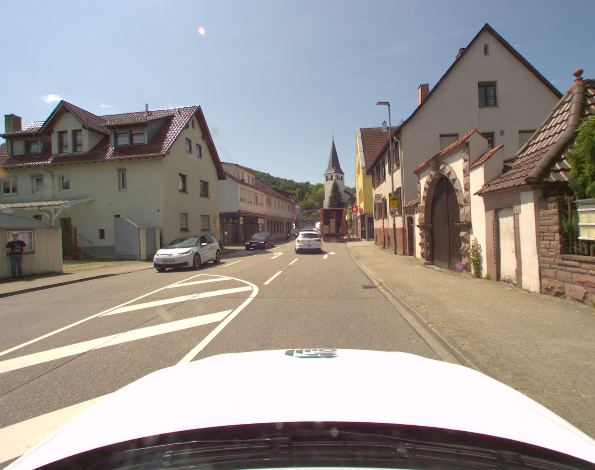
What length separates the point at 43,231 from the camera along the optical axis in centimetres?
1363

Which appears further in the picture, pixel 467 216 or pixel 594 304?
pixel 467 216

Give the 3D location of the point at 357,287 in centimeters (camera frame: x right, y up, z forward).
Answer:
(160, -137, 845)

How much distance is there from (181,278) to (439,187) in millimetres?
10209

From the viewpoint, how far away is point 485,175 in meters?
8.27

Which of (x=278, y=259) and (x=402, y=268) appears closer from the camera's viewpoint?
(x=402, y=268)

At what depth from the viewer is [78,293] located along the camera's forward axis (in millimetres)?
8898

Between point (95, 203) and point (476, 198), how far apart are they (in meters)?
23.6

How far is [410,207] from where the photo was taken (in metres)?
15.2

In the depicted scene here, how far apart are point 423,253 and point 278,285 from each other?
769 cm

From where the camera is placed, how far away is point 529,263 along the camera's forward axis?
6489mm

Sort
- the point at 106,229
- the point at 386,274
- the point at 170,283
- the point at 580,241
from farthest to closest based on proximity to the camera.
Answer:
the point at 106,229, the point at 386,274, the point at 170,283, the point at 580,241

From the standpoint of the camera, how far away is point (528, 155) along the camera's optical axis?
7961 millimetres

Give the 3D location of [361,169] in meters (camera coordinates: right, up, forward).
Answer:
(7.36, 7.43, 36.32)

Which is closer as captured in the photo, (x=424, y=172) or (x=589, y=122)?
(x=589, y=122)

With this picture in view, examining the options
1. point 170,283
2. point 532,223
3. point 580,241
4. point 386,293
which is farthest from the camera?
point 170,283

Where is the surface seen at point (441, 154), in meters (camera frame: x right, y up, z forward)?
(4.97, 2.74, 10.75)

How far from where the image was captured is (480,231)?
8604 millimetres

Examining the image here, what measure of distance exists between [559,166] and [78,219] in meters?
26.4

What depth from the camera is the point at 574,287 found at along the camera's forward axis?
17.6 ft

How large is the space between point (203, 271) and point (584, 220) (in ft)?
38.3

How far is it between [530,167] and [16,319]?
35.7 feet

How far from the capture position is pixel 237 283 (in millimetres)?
9457
